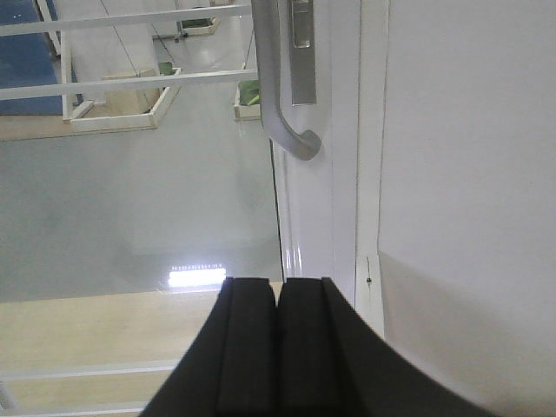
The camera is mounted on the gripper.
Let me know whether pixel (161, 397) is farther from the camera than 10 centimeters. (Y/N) N
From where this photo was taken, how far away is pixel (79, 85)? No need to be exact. about 50 centimeters
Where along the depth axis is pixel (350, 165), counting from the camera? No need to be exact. about 55 centimeters
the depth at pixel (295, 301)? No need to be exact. about 10 centimeters
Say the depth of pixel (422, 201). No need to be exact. about 59 centimeters
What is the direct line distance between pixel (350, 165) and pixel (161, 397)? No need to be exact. about 49 centimeters
